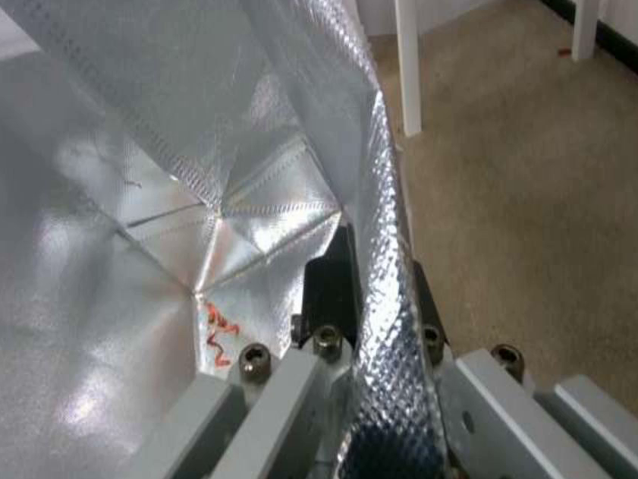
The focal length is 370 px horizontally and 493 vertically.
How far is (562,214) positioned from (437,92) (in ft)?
1.730

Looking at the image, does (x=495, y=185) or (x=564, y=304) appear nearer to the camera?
(x=564, y=304)

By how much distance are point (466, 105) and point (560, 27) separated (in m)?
0.389

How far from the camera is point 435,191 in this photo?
99.6 cm

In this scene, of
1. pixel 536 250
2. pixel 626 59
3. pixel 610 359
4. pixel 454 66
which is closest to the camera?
pixel 610 359

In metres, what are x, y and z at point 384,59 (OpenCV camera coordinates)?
(0.248, -0.515, 1.403)

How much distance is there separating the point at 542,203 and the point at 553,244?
0.097 meters

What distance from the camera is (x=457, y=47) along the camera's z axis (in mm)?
1305

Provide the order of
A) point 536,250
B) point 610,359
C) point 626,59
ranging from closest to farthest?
point 610,359 → point 536,250 → point 626,59

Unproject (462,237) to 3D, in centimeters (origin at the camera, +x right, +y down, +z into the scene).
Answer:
(34.7, -0.3, 89.0)

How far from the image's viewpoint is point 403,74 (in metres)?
1.031

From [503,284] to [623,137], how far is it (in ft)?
1.465

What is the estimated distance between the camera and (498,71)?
3.823 ft

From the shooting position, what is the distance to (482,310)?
0.770m

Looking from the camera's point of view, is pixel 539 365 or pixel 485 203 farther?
pixel 485 203

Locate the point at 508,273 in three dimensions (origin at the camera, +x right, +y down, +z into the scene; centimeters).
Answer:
(41.4, 5.7, 79.7)

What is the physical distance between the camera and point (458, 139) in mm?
1068

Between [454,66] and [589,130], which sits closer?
[589,130]

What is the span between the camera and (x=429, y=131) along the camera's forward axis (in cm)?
113.2

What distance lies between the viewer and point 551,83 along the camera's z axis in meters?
1.056

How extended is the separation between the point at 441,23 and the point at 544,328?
104.8 centimetres

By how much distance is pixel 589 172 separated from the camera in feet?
2.826

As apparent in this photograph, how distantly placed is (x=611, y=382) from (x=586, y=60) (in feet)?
2.543
